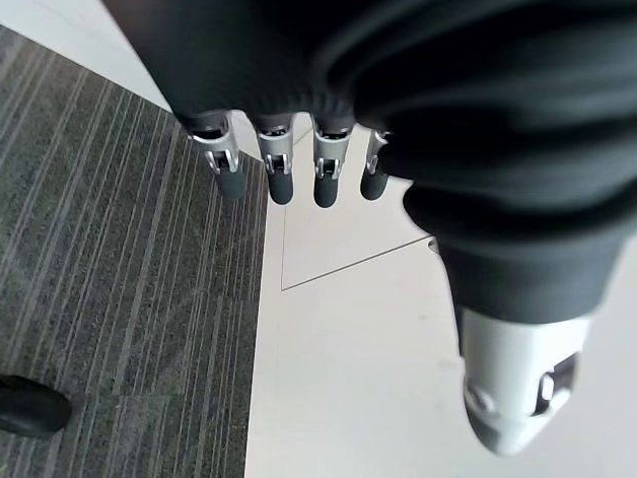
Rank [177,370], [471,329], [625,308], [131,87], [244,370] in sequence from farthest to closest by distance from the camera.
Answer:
[131,87], [244,370], [177,370], [625,308], [471,329]

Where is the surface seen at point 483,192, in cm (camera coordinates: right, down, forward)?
(2.6, -0.7, 5.0)

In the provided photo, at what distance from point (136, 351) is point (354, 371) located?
0.387 m

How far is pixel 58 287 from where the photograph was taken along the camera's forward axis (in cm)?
52.3

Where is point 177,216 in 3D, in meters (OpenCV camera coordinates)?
(-0.301, -0.046, 0.690)

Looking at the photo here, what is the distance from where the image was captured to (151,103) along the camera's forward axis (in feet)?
2.437

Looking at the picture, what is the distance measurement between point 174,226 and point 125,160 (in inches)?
6.21

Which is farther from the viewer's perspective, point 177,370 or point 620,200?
point 177,370

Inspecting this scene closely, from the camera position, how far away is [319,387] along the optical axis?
1.697ft

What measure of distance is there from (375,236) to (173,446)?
50.6 cm

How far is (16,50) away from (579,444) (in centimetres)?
98.8

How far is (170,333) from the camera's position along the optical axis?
0.604 m

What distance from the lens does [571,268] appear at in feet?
0.155

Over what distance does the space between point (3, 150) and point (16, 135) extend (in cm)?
3.6

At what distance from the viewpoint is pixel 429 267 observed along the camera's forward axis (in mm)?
424

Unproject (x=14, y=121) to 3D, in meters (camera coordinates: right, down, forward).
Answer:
(-0.517, -0.200, 0.561)

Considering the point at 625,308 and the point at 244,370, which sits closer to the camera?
the point at 625,308

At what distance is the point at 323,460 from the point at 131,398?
13.27 inches

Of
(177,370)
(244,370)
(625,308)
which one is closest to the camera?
(625,308)

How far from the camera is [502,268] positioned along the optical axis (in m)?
0.052

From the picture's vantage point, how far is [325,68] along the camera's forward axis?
65 millimetres

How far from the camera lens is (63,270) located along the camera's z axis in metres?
0.535

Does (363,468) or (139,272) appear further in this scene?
(139,272)
